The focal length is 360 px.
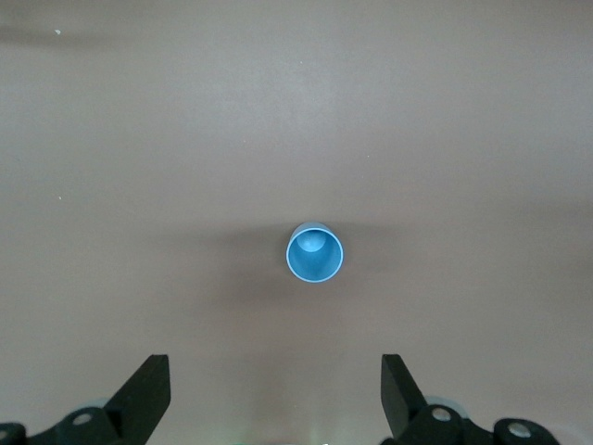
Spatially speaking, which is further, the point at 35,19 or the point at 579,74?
the point at 579,74

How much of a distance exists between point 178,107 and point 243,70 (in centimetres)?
11.3

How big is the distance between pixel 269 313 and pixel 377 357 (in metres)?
0.214

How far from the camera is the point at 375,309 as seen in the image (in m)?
0.630

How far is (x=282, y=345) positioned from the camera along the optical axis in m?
0.641

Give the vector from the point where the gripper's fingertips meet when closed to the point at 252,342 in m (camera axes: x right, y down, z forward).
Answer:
(-0.073, 0.144, 0.474)

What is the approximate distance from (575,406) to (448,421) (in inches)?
32.19

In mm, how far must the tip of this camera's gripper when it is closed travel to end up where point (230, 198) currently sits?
440

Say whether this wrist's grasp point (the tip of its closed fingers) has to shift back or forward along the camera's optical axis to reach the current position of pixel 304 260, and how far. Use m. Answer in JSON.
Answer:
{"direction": "forward", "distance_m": 0.408}

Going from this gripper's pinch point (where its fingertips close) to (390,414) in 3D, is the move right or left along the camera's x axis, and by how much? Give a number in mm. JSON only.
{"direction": "right", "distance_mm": 44}

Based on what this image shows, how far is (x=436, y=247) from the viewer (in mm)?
607

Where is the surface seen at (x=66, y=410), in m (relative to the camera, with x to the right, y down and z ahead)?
(-0.432, 0.340, 0.659)

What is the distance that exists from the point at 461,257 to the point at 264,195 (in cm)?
35.1

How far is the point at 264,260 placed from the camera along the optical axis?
60.5 centimetres

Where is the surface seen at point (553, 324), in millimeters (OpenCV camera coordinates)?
(461, 177, 645)

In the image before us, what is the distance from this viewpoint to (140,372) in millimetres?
140

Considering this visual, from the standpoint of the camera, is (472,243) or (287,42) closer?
(287,42)

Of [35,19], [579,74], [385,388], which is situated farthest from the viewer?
[579,74]

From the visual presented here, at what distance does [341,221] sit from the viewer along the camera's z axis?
23.32 inches

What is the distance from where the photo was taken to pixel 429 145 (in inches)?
22.34

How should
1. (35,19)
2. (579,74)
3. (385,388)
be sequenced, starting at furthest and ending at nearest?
(579,74) → (35,19) → (385,388)

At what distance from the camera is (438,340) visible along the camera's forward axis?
0.647 metres

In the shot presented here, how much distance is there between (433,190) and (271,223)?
269mm

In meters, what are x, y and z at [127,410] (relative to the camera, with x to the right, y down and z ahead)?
(-0.056, 0.060, 0.115)

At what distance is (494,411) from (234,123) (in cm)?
71.1

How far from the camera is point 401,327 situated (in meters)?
0.639
